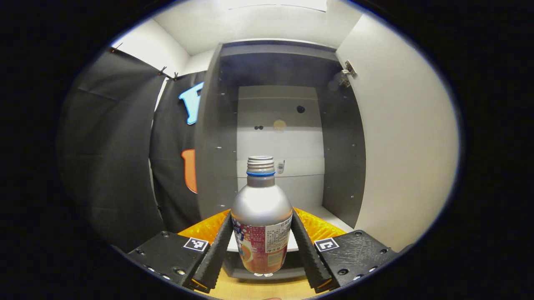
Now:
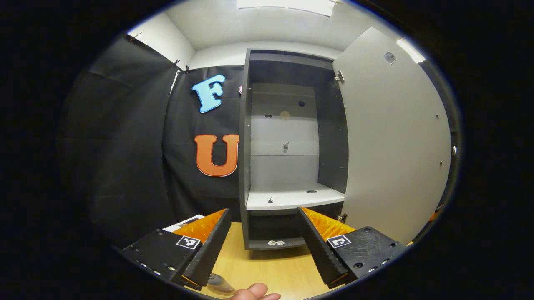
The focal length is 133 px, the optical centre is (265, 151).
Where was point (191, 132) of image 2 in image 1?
[179, 146]
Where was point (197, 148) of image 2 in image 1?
[184, 164]
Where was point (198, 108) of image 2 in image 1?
[186, 120]
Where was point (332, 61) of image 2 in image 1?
[335, 49]
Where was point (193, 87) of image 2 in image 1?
[180, 96]
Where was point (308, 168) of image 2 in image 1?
[310, 191]
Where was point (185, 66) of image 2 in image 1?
[173, 72]
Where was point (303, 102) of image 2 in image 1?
[303, 107]
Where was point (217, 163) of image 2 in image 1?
hidden
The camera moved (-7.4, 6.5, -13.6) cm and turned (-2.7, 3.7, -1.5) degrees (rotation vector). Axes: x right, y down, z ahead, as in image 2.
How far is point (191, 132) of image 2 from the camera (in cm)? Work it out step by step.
In image 1: (179, 146)
Lens distortion: too large to triangulate
Depth: about 78.5 cm
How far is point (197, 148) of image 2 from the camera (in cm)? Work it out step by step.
In image 1: (184, 164)
Lens distortion: too large to triangulate
Depth: about 78.2 cm
